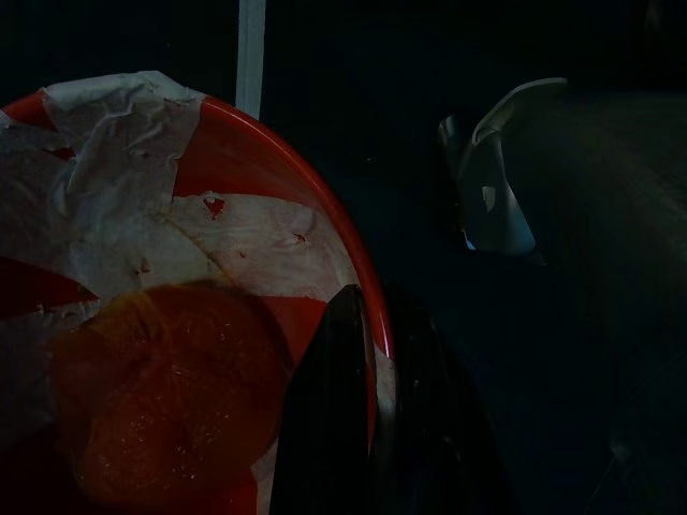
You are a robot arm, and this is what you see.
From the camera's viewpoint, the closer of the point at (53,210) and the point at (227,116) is the point at (227,116).
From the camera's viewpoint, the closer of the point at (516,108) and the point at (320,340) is the point at (320,340).
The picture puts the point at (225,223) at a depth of 14 centimetres.
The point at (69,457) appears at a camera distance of 15 centimetres.
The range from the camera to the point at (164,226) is 15 centimetres.
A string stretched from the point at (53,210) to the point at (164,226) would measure 3 centimetres.
